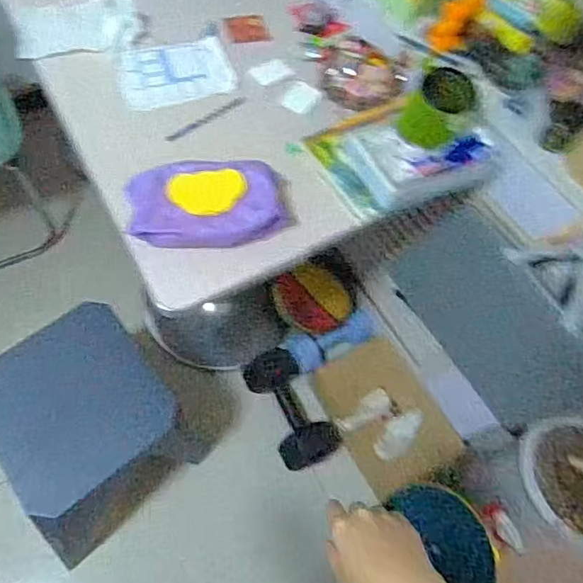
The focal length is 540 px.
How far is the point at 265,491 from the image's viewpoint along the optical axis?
1.444 m

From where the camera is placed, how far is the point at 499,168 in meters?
0.931

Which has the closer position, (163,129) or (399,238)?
(163,129)

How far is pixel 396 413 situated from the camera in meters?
1.430

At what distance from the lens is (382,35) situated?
990mm

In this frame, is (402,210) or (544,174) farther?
(402,210)

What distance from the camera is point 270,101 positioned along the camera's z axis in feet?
3.137

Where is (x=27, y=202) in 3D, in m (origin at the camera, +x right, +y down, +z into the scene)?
(-0.755, -0.252, 1.443)

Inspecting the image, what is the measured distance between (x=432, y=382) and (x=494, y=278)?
0.530 metres

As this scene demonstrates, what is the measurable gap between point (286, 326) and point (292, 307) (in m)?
0.056

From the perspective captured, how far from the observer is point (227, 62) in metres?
0.970

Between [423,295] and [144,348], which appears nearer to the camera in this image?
[423,295]

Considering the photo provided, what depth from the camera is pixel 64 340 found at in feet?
3.414

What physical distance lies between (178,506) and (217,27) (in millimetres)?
1132

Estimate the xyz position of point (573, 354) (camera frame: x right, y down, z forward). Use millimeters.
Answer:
(432, 88, 952)

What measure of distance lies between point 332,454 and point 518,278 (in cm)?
69.3

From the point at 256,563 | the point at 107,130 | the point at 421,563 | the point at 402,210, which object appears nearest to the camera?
the point at 421,563

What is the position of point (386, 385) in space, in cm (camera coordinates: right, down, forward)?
(23.0, 22.6, 148.6)

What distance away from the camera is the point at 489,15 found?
84.4 centimetres

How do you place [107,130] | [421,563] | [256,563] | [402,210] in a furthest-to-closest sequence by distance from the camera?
[256,563], [402,210], [107,130], [421,563]

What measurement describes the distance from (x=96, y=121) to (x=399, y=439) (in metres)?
1.029

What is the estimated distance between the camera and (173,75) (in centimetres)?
94.1

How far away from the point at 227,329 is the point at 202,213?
2.517 ft
